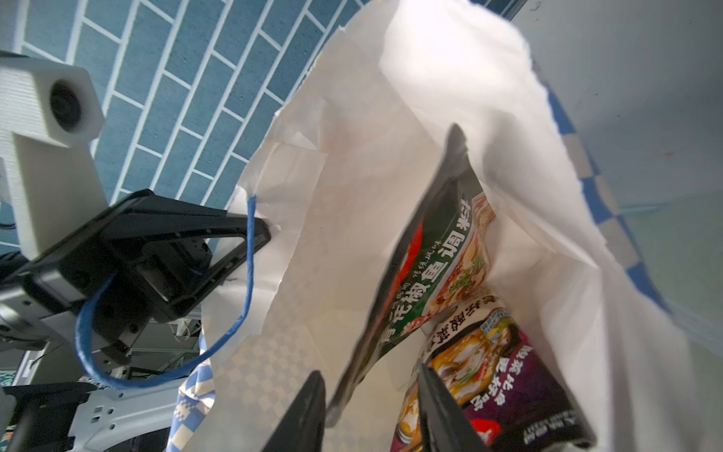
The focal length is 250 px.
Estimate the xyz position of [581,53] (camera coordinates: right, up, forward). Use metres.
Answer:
(0.287, 0.220, 0.334)

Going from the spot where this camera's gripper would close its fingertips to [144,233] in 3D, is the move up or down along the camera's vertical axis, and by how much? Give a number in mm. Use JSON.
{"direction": "up", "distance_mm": 50}

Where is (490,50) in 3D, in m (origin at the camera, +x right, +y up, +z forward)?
(0.037, 0.049, 0.073)

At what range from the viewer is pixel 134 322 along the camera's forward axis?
0.160 m

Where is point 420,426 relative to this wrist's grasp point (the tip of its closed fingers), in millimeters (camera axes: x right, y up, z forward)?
(14, 4, -29)

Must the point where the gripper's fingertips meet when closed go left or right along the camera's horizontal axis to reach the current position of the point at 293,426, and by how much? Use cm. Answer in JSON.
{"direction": "left", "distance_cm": 2.0}

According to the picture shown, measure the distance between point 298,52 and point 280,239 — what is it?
352 mm

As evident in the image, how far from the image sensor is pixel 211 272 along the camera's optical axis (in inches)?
6.80

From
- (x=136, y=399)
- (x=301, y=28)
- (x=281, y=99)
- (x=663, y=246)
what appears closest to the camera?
(x=663, y=246)

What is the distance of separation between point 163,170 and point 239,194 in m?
0.399

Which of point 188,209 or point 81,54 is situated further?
point 81,54

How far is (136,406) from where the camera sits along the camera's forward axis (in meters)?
0.315

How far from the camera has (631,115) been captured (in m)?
0.277

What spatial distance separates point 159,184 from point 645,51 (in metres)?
0.710

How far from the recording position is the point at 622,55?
0.300 metres

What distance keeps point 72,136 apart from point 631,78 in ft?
1.627

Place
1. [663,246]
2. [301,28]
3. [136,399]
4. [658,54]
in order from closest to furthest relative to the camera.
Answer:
[663,246]
[658,54]
[136,399]
[301,28]

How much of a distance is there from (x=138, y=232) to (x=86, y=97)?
2.89 inches

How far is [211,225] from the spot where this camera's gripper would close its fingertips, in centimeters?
12.4

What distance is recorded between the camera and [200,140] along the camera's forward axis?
16.94 inches

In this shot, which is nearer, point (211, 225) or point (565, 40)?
point (211, 225)

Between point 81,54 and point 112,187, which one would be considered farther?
point 112,187

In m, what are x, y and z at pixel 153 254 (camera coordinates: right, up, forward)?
(-0.127, -0.012, 0.153)

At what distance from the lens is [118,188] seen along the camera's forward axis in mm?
432

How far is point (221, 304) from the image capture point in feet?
0.634

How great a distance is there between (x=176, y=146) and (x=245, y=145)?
0.350ft

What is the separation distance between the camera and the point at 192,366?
0.576ft
